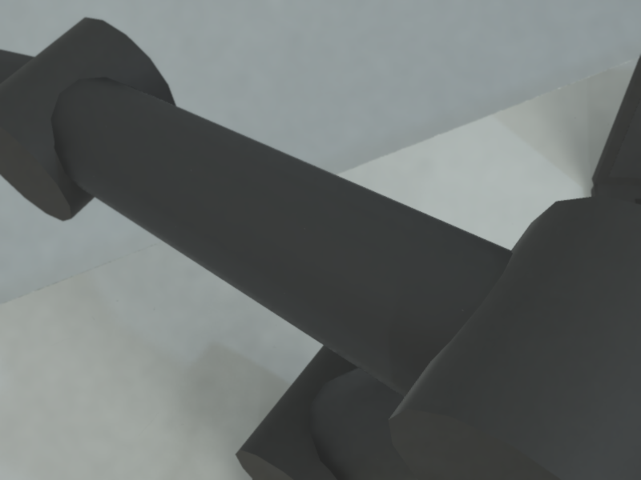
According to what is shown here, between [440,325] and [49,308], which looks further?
[49,308]

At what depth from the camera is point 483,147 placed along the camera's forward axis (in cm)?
71.2

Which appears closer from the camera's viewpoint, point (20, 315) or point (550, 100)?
point (20, 315)

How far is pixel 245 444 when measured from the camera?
44.6cm

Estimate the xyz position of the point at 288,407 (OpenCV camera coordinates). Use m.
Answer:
(-0.017, 0.091, 0.447)

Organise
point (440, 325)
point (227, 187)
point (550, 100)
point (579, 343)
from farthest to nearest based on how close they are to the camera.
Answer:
point (550, 100), point (227, 187), point (440, 325), point (579, 343)

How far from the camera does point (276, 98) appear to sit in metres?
1.664

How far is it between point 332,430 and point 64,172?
0.212 m

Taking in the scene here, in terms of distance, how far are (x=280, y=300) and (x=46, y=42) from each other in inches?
61.25

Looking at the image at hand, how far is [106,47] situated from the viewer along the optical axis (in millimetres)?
489

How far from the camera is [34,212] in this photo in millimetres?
1510

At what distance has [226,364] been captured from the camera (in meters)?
0.604

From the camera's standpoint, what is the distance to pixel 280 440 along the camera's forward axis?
1.415 feet

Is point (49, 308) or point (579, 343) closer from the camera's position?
point (579, 343)

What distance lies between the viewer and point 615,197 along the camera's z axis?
0.676 m

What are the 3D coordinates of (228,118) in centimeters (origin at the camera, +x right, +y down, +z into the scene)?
(-18.2, -24.2, 163.5)

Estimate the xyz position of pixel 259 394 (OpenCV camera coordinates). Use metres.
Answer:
(-0.044, 0.111, 0.593)

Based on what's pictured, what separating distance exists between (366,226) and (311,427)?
0.158 meters

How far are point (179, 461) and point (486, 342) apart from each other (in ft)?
1.223

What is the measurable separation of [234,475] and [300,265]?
292mm

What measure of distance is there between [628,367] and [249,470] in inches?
11.31

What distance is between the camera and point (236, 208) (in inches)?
13.77

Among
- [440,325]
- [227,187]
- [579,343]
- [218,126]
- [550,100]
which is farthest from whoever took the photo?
[550,100]
